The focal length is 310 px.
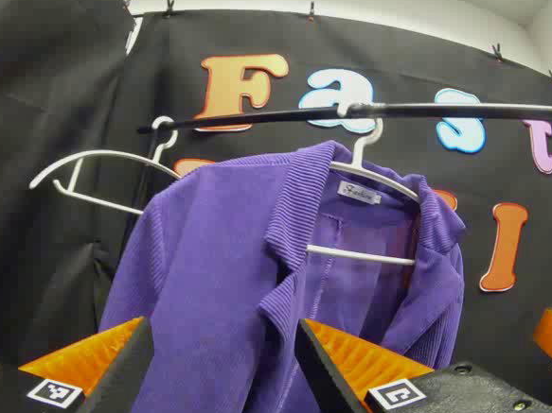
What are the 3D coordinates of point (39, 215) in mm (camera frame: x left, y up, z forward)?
(580, -43, 585)

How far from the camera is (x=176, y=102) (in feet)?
2.68

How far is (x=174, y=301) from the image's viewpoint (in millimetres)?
230

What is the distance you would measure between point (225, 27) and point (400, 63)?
23.91 inches

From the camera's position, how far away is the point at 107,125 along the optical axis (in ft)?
2.72

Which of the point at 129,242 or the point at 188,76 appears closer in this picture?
the point at 129,242

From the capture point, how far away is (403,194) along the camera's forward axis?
1.050 ft

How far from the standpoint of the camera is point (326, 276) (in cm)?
30.7

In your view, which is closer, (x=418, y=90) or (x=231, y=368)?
(x=231, y=368)

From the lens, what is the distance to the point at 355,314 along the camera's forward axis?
0.32 meters

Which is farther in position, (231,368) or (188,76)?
(188,76)

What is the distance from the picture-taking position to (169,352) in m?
0.22

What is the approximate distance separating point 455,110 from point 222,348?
1.122 ft

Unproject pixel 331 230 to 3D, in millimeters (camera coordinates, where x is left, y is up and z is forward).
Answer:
(-59, -29, 314)

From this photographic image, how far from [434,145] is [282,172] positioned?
2.120 ft

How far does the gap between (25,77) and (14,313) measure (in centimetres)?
65.9

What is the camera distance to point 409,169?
724 mm

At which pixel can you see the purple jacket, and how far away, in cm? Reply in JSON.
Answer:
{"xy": [230, 288], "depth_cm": 24.0}

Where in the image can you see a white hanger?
[381,179]

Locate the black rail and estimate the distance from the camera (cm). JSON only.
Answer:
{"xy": [429, 111], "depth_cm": 27.8}
